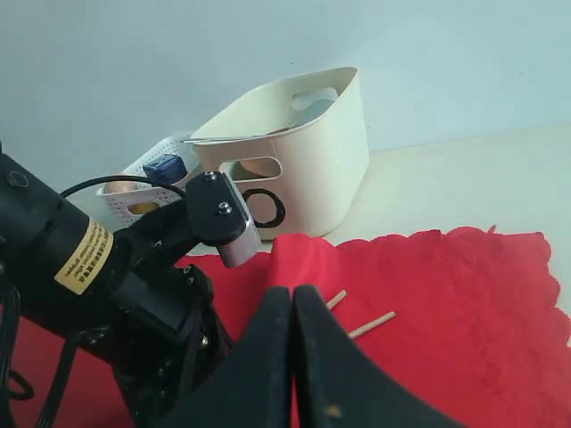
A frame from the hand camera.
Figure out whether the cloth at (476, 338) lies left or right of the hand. Right, judging by the image.
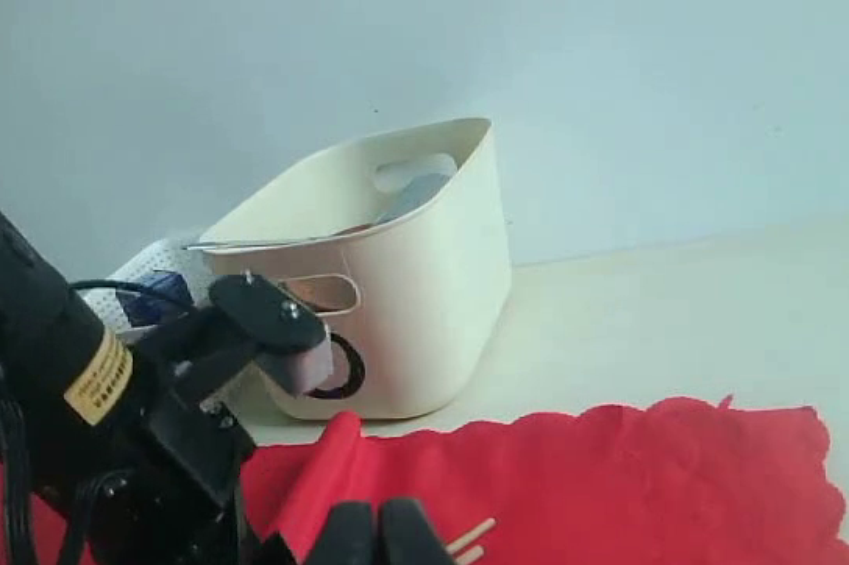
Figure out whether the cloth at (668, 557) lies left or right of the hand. Right, judging by the image.
